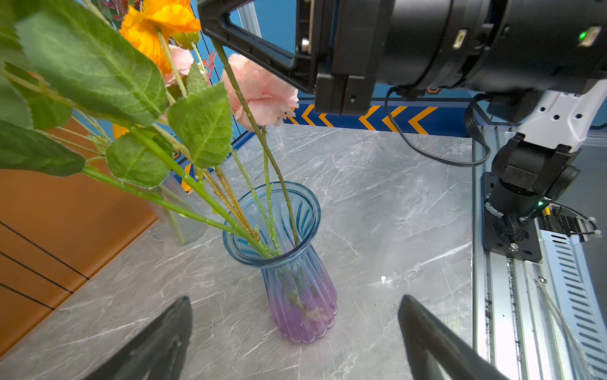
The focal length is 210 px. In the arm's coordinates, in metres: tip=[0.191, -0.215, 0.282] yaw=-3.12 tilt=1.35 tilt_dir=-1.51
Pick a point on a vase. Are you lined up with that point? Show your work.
Vase: at (300, 289)
Going straight down, the gripper lands: below the image
Offset right in the image ≈ -0.020 m
Offset up in the image ≈ 0.080 m
Image right, in the arm's axes = (cos(yaw), sin(yaw)) = (cos(-3.12), sin(-3.12)) = (-1.000, -0.022)
Image up, in the arm's axes = (-sin(yaw), cos(yaw)) = (0.022, -1.000)
Move = offset right × image right + offset up × image up = -0.020 × (-1.000, -0.022) + 0.080 × (0.022, -1.000) = (0.022, -0.080) m
Goal = tip + move = (0.191, -0.215) + (0.022, -0.080) = (0.213, -0.295) m
Length of the move = √(0.022² + (-0.080)²) = 0.083 m
Lined up (within 0.02 m)? 0.083 ≥ 0.02, so no
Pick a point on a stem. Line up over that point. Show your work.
Stem: at (216, 42)
Going straight down, the gripper lands: below the image
Offset right in the image ≈ -0.035 m
Offset up in the image ≈ 0.129 m
Image right, in the arm's axes = (cos(yaw), sin(yaw)) = (cos(-3.12), sin(-3.12)) = (-1.000, -0.022)
Image up, in the arm's axes = (-sin(yaw), cos(yaw)) = (0.022, -1.000)
Move = offset right × image right + offset up × image up = -0.035 × (-1.000, -0.022) + 0.129 × (0.022, -1.000) = (0.038, -0.128) m
Goal = tip + move = (0.191, -0.215) + (0.038, -0.128) = (0.229, -0.343) m
Length of the move = √(0.038² + (-0.128)²) = 0.134 m
Lined up before the move (within 0.02 m)? 0.134 ≥ 0.02, so no
